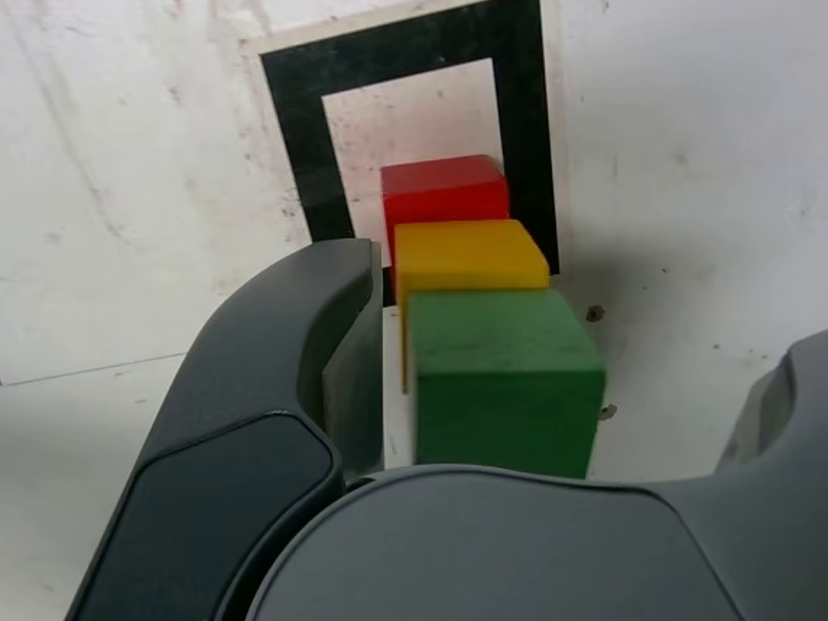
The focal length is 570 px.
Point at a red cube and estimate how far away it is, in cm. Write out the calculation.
Location: (450, 189)
Edges: (384, 216), (507, 198)
Size in the image = sqrt((507 - 384)^2 + (216 - 198)^2) = 124 px
Real size: about 4.0 cm
Depth = focal length * real size / size in the image = 570 * 4.0 / 124 = 18.4 cm
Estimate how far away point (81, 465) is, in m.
0.291
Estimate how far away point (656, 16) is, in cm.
19.0
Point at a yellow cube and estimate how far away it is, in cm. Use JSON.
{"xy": [438, 244], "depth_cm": 16.5}
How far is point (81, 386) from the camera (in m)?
0.267
